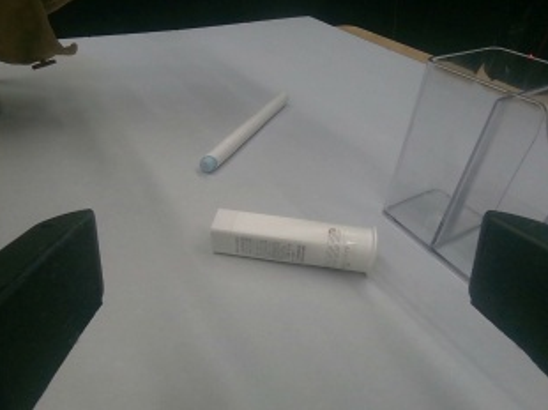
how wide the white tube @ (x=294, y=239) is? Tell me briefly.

About 2.3 centimeters.

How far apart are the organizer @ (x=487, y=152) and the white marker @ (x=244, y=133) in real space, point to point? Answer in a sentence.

They're about 18.1 centimeters apart.

